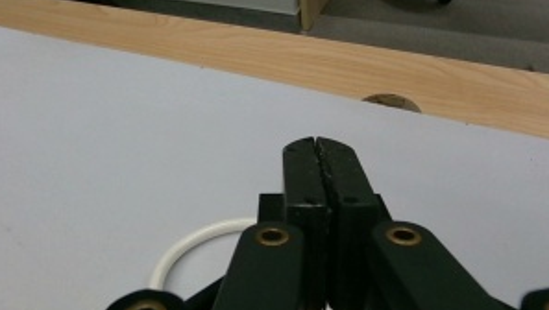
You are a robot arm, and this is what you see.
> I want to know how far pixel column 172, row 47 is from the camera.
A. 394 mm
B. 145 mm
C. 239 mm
A. 394 mm
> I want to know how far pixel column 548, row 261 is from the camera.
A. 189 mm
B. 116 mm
A. 189 mm
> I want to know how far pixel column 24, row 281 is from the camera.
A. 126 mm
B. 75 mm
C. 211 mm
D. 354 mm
C. 211 mm
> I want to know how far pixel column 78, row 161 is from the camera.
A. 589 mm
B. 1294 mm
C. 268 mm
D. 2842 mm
C. 268 mm
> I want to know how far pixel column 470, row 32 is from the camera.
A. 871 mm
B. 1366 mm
B. 1366 mm
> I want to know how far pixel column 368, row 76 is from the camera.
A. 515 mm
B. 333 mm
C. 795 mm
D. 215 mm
B. 333 mm
